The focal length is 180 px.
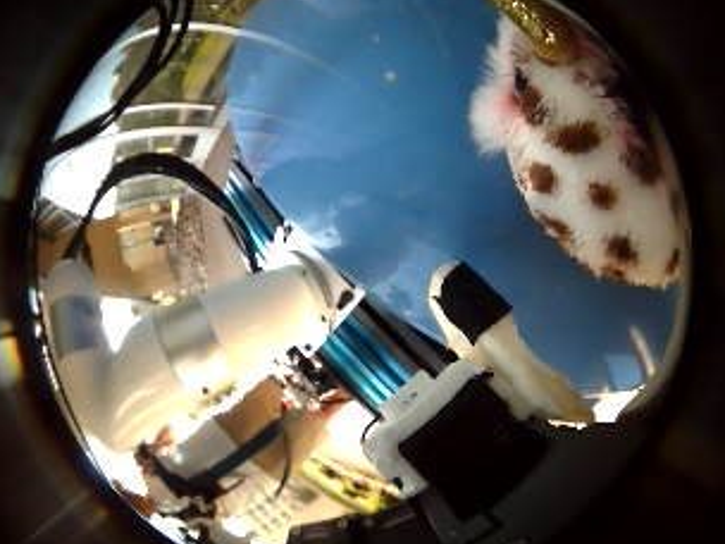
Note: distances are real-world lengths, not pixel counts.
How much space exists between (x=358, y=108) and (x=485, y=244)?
10.7 centimetres

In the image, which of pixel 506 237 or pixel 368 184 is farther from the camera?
pixel 368 184

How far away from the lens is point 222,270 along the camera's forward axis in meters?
2.473

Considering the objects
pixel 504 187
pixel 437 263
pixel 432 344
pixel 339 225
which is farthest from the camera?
pixel 432 344

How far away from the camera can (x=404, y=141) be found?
0.082 m

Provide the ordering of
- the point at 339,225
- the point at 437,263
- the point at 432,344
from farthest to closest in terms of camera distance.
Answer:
1. the point at 432,344
2. the point at 339,225
3. the point at 437,263

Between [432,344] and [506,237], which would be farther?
[432,344]

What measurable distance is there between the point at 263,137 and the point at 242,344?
19.4cm

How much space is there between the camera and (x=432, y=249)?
9.4 cm

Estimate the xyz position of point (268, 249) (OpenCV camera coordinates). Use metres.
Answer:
(-0.143, -0.034, 0.257)

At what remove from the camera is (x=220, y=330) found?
4.57 inches

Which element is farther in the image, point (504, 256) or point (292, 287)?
point (292, 287)

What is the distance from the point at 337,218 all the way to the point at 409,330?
0.119 meters

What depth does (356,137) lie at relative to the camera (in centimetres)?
9.4

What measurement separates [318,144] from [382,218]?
2.86 inches

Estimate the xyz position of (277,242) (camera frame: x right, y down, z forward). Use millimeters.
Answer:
(-110, -38, 222)

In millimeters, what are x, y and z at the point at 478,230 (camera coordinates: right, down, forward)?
(57, -20, 80)

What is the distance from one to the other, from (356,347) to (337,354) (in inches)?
1.65

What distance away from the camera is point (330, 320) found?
0.663 feet

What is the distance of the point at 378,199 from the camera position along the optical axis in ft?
0.331

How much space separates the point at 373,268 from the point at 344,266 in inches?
0.93

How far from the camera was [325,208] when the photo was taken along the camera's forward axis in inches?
4.85

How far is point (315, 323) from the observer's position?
0.648ft
